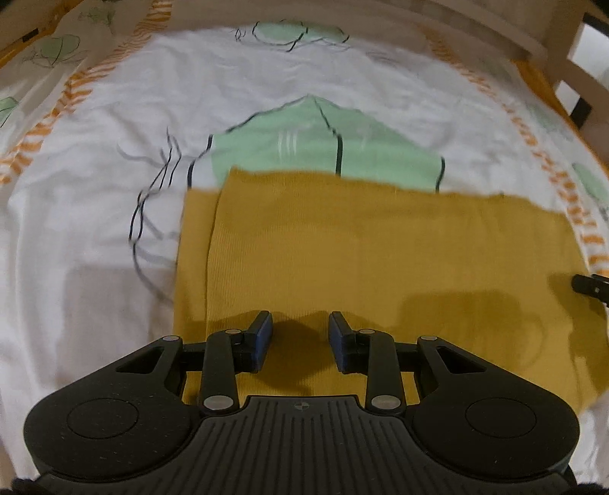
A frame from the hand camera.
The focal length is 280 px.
From where the picture was taken, pixel 170,164 is about 9.2 inches away.
From where the picture was taken, pixel 134,173 is about 8.8 inches away.
From where the picture was taken, pixel 161,120 is about 10.7 inches away.
